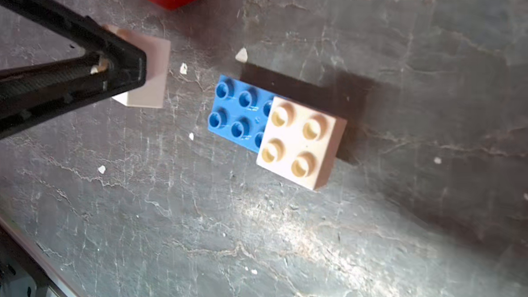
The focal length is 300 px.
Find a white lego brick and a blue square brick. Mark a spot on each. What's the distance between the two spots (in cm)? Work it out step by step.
White lego brick: at (304, 132), depth ≈ 13.1 cm
Blue square brick: at (238, 117), depth ≈ 17.0 cm
Difference in the image plane ≈ 3.8 cm
Depth difference = 17.0 - 13.1 = 3.9 cm
Total distance = √(difference in the image plane² + depth difference²) = √(3.8² + 3.9²) = 5.4 cm
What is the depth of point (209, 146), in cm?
20.4
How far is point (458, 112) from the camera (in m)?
0.142
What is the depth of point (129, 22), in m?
0.228
